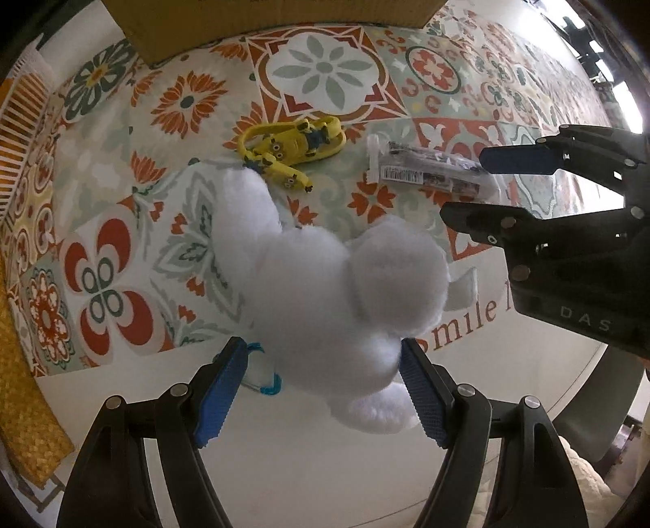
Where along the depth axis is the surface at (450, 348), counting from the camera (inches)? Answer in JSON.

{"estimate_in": 6.0}

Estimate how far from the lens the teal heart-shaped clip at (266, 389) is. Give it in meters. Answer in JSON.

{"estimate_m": 0.137}

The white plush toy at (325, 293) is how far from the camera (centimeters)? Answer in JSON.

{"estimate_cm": 8.3}

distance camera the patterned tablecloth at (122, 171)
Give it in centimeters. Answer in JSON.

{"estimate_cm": 11.1}

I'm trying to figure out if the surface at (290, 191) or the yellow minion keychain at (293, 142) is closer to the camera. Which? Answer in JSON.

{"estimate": "yellow minion keychain at (293, 142)"}

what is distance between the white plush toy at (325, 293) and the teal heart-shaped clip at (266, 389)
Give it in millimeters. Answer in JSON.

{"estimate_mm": 89}

